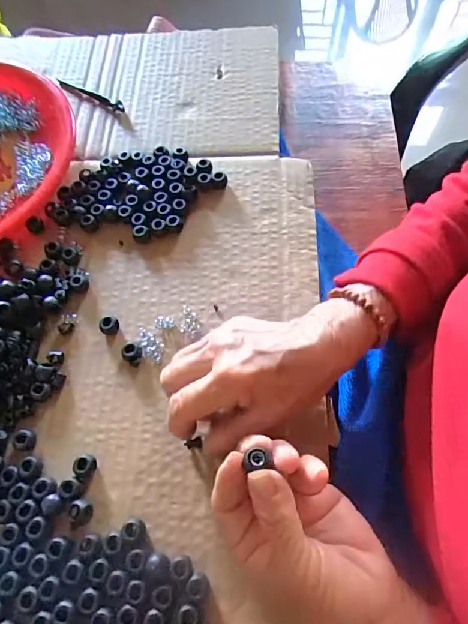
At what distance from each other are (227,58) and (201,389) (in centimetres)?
38.5

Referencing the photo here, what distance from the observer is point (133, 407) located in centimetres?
31.8

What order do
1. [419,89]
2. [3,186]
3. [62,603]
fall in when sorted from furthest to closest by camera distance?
1. [419,89]
2. [3,186]
3. [62,603]

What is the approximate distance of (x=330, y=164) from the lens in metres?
0.435

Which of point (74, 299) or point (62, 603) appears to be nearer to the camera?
point (62, 603)

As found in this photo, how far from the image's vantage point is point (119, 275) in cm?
36.8

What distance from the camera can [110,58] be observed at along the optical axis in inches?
18.73

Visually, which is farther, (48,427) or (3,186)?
(3,186)

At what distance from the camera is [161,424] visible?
31.1 cm

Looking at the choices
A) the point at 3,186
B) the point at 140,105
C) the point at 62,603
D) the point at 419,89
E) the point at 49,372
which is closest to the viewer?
the point at 62,603

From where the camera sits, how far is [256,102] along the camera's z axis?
442 millimetres

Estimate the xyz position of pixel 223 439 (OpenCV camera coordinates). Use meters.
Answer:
(-0.007, 0.083, 0.277)

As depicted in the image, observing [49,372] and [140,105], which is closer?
[49,372]

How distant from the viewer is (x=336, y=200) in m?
0.414

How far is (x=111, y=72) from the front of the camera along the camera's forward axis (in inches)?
18.37

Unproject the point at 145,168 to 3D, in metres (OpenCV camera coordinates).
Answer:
(-0.084, -0.136, 0.400)

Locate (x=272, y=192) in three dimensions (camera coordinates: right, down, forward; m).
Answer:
(0.036, -0.111, 0.395)

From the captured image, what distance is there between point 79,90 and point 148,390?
0.344 metres

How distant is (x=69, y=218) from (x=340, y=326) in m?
0.263

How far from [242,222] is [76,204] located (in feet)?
0.503

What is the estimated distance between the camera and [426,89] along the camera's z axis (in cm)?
55.3

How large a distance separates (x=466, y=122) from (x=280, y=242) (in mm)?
1629

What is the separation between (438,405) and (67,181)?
1.183 feet
